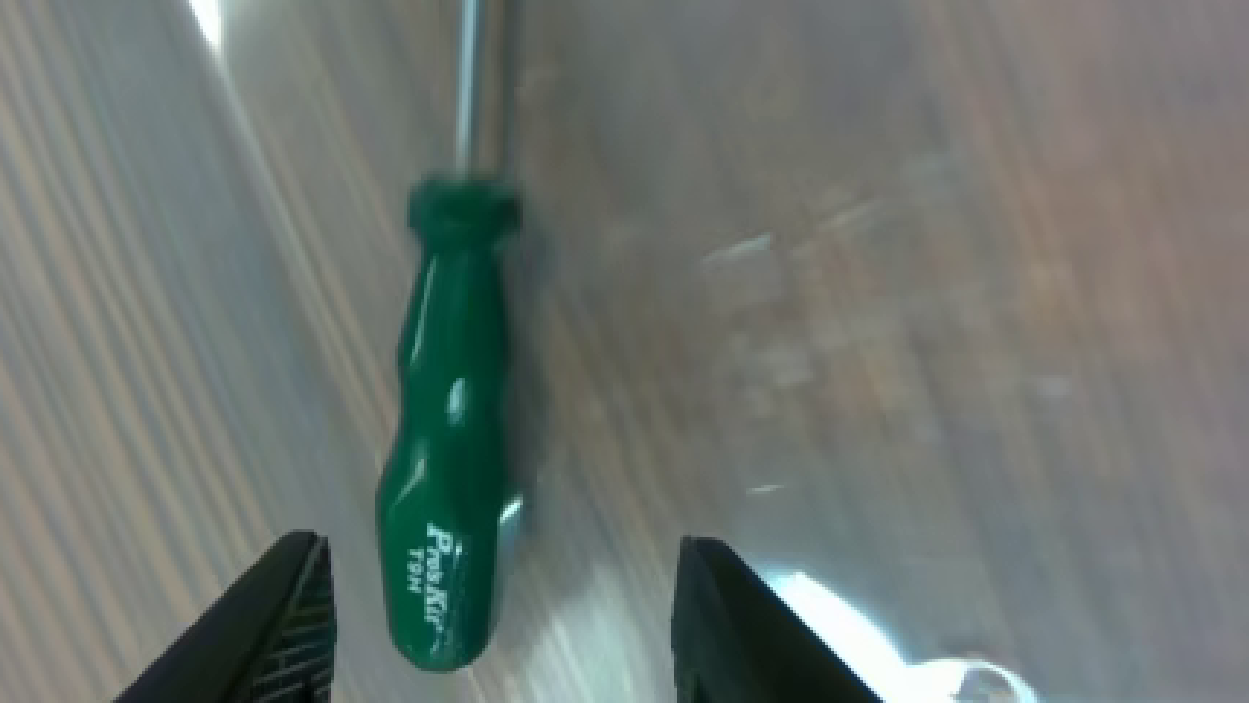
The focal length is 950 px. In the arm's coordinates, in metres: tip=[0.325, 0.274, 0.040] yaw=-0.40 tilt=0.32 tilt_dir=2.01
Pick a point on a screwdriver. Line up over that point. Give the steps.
Screwdriver: at (445, 466)
Where the gripper would land: (587, 395)
Error right in the picture: about -0.016 m
Error up in the picture: about -0.005 m
Picture right, in the arm's axes = (cos(yaw), sin(yaw)) = (cos(-0.40), sin(-0.40)) = (0.921, -0.389)
Picture up, in the arm's axes = (-sin(yaw), cos(yaw)) = (0.389, 0.921)
Move = error right * picture right + error up * picture up = -0.016 * (0.921, -0.389) + (-0.005) * (0.389, 0.921) = (-0.017, 0.002) m
New position = tip + move = (0.325, 0.274) + (-0.017, 0.002) = (0.308, 0.276) m
Distance to move = sqrt((-0.017)^2 + 0.002^2) = 0.017 m
Lined up before the move (within 0.02 m)? 0.017 < 0.02, so yes
